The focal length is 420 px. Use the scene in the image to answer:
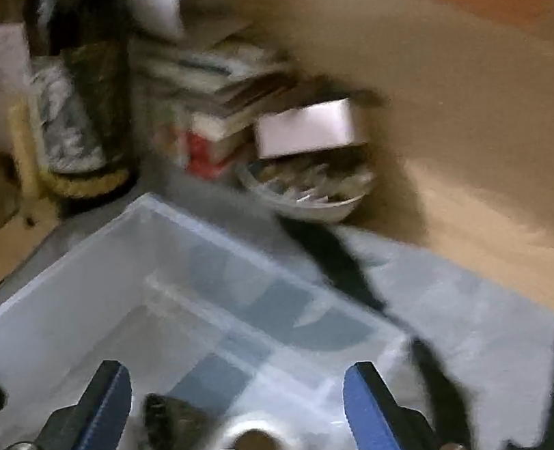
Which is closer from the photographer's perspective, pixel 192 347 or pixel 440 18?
pixel 192 347

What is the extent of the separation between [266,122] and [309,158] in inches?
1.72

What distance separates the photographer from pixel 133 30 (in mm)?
276

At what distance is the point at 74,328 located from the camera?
8.47 inches

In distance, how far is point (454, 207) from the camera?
14.21 inches

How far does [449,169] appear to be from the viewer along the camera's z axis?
347mm

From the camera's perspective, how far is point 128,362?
233mm

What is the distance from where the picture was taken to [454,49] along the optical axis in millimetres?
294

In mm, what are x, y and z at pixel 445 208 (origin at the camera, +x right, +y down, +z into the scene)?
(154, -17, 366)

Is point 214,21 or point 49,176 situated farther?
point 214,21

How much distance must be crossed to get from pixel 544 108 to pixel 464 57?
7.5 centimetres

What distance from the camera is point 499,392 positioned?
0.800ft

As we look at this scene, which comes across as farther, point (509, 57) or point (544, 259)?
point (544, 259)

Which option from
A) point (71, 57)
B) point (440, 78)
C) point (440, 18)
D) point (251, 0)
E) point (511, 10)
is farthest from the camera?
point (251, 0)

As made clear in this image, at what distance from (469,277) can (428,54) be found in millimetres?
184

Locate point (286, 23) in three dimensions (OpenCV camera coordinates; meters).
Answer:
(0.012, -0.181, 0.349)

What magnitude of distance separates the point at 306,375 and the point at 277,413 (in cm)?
2.9

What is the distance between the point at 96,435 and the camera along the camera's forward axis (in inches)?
3.14

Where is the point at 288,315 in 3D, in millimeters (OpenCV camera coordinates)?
(6, 47, 216)

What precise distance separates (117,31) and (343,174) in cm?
20.1

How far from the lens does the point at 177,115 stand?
1.027 feet

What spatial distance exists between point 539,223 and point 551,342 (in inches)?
4.13

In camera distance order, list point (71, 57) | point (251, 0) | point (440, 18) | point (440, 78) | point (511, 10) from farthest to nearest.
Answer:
point (251, 0)
point (440, 78)
point (440, 18)
point (511, 10)
point (71, 57)
